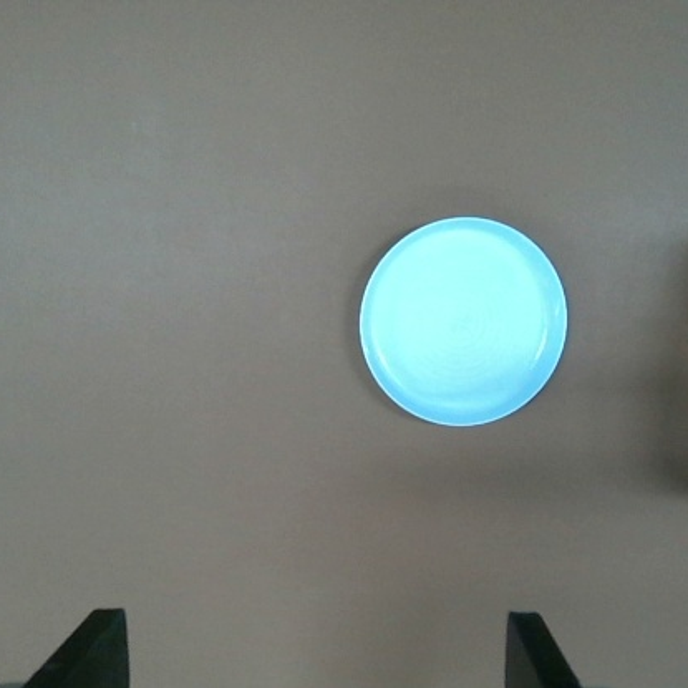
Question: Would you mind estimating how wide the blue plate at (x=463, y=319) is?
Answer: 18.4 centimetres

